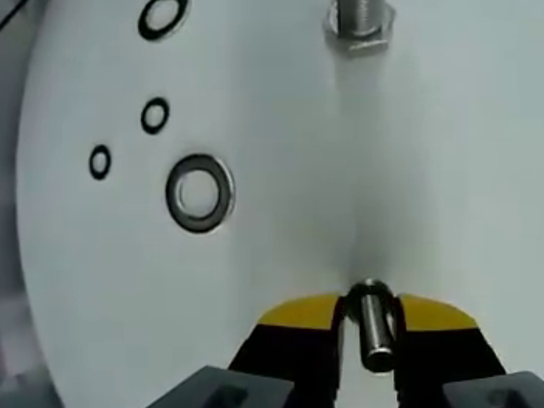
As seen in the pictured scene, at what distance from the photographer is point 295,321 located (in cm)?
8.9

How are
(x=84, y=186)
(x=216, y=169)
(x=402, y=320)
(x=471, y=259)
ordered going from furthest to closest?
(x=84, y=186) > (x=216, y=169) > (x=471, y=259) > (x=402, y=320)

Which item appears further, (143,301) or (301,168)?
(143,301)

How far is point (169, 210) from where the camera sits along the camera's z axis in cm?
15.4

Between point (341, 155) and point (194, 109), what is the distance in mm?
74

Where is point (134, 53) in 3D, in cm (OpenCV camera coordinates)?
(-8.4, -7.9, 16.3)

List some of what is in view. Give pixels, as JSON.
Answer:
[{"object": "small bolt", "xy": [377, 329]}]

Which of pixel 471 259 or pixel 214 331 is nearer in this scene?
pixel 471 259

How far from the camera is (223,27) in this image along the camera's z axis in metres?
0.15

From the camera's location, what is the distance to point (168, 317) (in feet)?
0.51

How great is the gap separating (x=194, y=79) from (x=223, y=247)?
0.08 meters

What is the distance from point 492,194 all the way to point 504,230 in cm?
1.7

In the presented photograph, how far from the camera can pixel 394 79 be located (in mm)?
128

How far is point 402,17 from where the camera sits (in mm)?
127

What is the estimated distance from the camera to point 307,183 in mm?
137

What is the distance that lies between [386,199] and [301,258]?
43 millimetres

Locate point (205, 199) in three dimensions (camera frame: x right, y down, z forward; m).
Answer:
(-0.031, -0.001, 0.149)

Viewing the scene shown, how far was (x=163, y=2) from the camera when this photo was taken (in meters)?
0.16
